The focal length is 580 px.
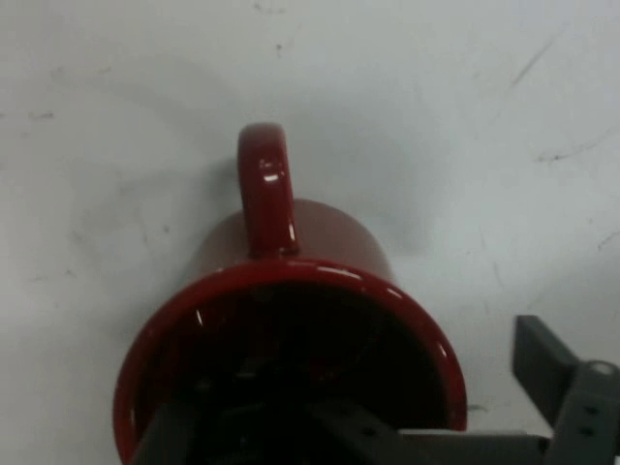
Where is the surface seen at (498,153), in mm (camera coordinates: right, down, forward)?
(73, -30, 229)

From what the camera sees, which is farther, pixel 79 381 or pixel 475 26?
pixel 79 381

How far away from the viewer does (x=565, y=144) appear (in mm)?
229

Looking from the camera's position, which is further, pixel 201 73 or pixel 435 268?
pixel 435 268

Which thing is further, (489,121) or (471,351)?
(471,351)

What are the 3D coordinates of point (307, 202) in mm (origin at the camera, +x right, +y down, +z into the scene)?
(-1, -11, 219)

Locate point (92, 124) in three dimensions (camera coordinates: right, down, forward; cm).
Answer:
(-8.1, -4.0, 22.0)

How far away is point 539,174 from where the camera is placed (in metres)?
0.232

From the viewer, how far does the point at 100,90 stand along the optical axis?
0.216 m

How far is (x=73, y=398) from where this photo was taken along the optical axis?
0.256m

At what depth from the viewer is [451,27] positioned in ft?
0.705

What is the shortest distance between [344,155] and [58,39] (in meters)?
0.111

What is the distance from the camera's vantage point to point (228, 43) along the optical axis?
0.700 ft

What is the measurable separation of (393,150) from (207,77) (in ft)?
0.247

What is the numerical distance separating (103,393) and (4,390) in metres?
0.041

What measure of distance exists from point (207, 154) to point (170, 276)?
0.053 m

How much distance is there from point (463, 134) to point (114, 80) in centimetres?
13.2

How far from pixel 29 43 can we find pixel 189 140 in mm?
64

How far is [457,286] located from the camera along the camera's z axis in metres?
0.246

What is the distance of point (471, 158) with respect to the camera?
9.03 inches

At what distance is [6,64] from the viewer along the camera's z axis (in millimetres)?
212
